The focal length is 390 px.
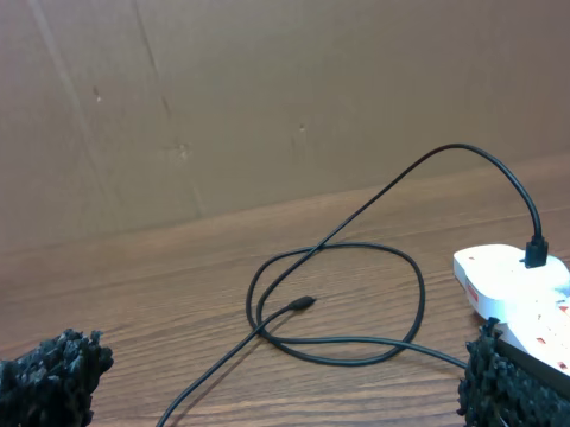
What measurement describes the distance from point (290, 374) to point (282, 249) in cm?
20.2

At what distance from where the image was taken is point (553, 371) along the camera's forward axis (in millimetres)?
71

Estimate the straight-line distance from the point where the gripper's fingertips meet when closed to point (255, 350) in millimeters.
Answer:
272

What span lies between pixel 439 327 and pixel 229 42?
0.452 m

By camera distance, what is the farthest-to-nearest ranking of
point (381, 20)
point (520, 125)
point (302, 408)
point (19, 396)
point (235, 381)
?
point (520, 125)
point (381, 20)
point (235, 381)
point (302, 408)
point (19, 396)

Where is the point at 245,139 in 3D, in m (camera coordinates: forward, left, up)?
(0.597, 0.062, 0.115)

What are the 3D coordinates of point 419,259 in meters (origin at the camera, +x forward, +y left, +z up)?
(0.419, -0.147, -0.050)

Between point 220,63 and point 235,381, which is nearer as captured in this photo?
point 235,381

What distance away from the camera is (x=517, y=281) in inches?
11.12

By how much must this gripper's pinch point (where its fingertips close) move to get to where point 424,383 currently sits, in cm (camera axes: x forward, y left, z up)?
(18.8, -10.3, -9.1)

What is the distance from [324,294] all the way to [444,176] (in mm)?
316

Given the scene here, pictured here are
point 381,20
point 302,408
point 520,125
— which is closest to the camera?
point 302,408

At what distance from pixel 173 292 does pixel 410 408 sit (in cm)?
29.8

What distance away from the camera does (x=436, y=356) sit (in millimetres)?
297

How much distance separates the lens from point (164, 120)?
0.587 metres

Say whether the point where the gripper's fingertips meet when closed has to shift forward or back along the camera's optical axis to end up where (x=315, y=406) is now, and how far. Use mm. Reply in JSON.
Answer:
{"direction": "forward", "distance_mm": 191}

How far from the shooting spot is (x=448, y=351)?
0.303 metres

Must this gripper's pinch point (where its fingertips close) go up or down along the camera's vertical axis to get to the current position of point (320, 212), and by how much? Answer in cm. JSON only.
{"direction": "up", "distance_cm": 3.5}

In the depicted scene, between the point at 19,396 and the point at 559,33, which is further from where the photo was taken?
the point at 559,33

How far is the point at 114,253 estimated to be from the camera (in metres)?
0.595

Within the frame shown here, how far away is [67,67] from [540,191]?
2.220 feet

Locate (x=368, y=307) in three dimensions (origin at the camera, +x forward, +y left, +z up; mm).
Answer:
(368, -80, -90)

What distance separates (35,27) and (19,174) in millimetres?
234

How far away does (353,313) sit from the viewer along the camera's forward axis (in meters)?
0.366

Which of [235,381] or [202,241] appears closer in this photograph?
[235,381]

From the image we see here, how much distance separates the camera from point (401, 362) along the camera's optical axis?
0.304m

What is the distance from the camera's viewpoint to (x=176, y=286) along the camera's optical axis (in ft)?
1.554
